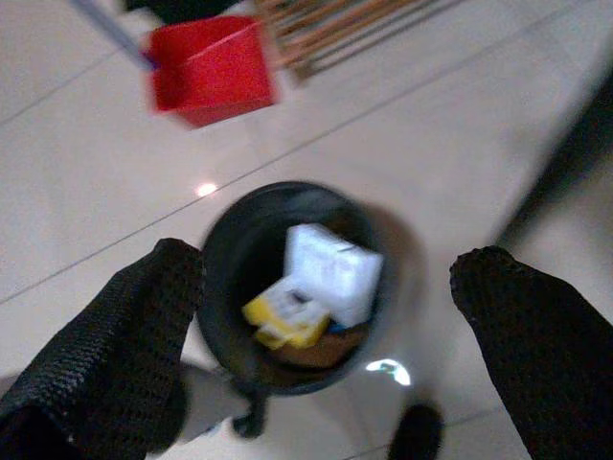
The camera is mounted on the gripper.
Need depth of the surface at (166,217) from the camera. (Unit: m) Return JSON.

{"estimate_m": 0.846}

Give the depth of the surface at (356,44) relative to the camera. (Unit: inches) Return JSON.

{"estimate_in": 31.3}

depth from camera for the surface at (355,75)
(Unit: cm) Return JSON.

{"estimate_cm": 78.0}

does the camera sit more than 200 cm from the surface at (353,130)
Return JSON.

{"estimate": false}

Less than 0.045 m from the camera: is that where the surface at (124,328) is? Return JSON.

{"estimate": false}

